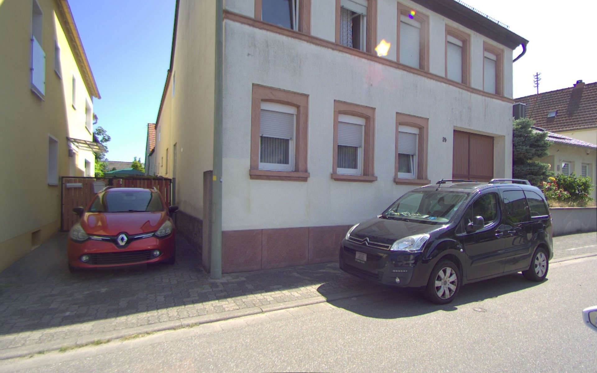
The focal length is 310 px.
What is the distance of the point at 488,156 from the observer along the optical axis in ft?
34.3

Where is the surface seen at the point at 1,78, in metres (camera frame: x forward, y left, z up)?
(5.26, 5.16, 1.82)

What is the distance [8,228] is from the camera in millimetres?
5684

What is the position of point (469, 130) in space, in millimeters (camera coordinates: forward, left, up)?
(9787, -5390, 1806)

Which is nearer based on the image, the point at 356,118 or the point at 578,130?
the point at 356,118

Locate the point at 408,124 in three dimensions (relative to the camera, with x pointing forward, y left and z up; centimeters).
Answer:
(824, -290, 165)

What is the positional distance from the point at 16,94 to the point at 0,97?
2.75 ft

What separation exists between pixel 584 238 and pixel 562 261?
5.44 metres

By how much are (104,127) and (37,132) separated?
24011 millimetres

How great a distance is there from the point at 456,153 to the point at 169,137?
11042mm

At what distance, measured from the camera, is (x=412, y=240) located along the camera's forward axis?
14.3ft

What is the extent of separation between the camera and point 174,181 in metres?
11.3

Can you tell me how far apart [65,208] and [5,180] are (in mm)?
4436

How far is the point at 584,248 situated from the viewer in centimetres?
897

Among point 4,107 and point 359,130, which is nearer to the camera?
point 4,107

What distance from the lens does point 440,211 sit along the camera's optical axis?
6.26 metres

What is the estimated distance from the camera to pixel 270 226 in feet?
19.9

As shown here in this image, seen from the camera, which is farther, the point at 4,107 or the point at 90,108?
the point at 90,108

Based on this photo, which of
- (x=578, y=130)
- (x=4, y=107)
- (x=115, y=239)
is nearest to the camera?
(x=115, y=239)

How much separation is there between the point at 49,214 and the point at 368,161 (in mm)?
8845

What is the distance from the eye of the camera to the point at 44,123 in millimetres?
7923

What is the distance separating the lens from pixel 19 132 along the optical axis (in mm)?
6170

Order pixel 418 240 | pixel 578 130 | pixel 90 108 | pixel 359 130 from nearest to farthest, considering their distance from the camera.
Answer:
pixel 418 240 → pixel 359 130 → pixel 90 108 → pixel 578 130
